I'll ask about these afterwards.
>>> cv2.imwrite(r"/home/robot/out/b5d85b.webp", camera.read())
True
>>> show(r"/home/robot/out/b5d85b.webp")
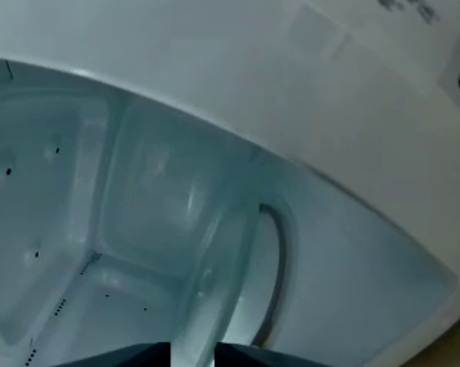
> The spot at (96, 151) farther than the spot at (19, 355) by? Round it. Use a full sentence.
The spot at (96, 151) is more remote from the camera than the spot at (19, 355) by 5 inches.
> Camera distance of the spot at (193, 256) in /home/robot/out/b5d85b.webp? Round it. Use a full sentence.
In camera coordinates, the spot at (193, 256) in /home/robot/out/b5d85b.webp has a depth of 12 inches.
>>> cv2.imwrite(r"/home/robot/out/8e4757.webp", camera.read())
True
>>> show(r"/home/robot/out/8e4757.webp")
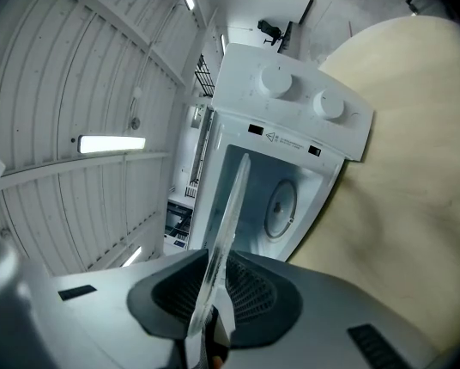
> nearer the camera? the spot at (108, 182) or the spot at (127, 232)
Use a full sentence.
Out of the spot at (108, 182) and the spot at (127, 232), closest to the camera is the spot at (108, 182).
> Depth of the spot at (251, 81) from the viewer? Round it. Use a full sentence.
The spot at (251, 81) is at a depth of 6 inches.
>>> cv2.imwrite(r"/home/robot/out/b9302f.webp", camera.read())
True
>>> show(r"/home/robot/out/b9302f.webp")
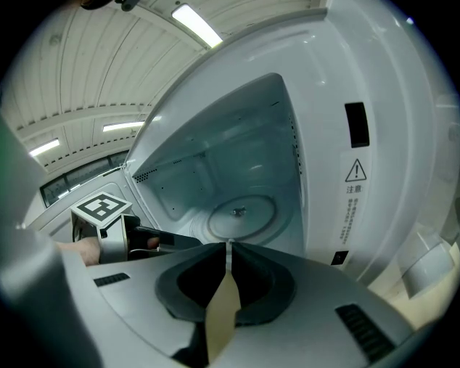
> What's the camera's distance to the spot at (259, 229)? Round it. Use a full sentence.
Seen from the camera, the spot at (259, 229) lies at a depth of 8 inches.
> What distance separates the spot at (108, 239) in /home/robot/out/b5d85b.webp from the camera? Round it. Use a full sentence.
The camera is separated from the spot at (108, 239) in /home/robot/out/b5d85b.webp by 12 inches.
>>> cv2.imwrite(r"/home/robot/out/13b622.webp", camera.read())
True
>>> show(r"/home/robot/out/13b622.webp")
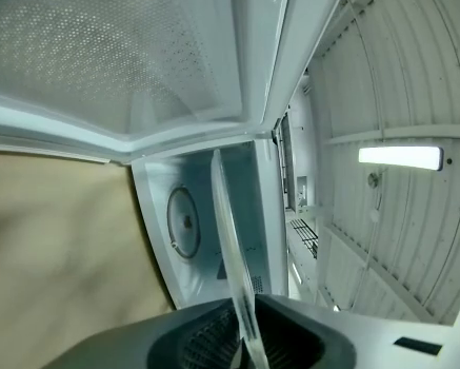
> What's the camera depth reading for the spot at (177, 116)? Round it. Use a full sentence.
From where the picture was taken, the spot at (177, 116) is about 7 inches away.
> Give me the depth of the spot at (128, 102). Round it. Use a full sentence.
The estimated depth of the spot at (128, 102) from the camera is 5 inches.
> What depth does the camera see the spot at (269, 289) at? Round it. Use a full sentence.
The scene depth at the spot at (269, 289) is 10 inches.
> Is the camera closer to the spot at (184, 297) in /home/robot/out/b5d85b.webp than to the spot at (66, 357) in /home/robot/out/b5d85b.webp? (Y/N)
N
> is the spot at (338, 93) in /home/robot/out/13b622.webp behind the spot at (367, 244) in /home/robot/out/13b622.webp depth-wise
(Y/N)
Y
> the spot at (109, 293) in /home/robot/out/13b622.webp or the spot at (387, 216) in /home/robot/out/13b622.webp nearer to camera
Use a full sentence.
Measured from the camera, the closer of the spot at (109, 293) in /home/robot/out/13b622.webp and the spot at (387, 216) in /home/robot/out/13b622.webp is the spot at (109, 293) in /home/robot/out/13b622.webp.
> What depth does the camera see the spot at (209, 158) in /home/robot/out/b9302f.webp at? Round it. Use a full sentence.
By my estimate, the spot at (209, 158) in /home/robot/out/b9302f.webp is 15 inches from the camera.
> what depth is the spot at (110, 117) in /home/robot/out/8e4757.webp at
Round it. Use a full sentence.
The distance from the camera to the spot at (110, 117) in /home/robot/out/8e4757.webp is 53 inches.
